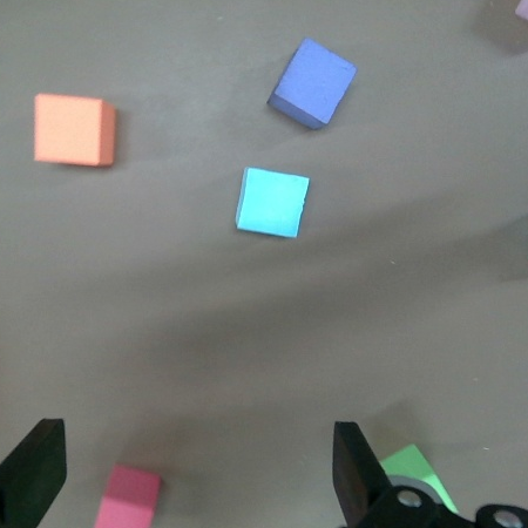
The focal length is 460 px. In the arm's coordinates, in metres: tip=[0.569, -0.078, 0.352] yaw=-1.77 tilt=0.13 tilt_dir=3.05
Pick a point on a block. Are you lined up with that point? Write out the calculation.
Block: pixel (316, 79)
Going straight down, the gripper lands at: (216, 247)
Error right in the image ~ 0.097 m
Error up in the image ~ 0.166 m
Image right, in the arm's axes = (cos(yaw), sin(yaw)) = (cos(-1.77), sin(-1.77)) = (-0.198, -0.980)
Image up, in the arm's axes = (-sin(yaw), cos(yaw)) = (0.980, -0.198)
Move = error right * image right + error up * image up = 0.097 * (-0.198, -0.980) + 0.166 * (0.980, -0.198) = (0.143, -0.128) m
Goal = tip + move = (0.569, -0.078) + (0.143, -0.128) = (0.712, -0.206) m
Length of the move = sqrt(0.143**2 + (-0.128)**2) = 0.192 m
Lined up (within 0.02 m)? 0.192 >= 0.02, so no
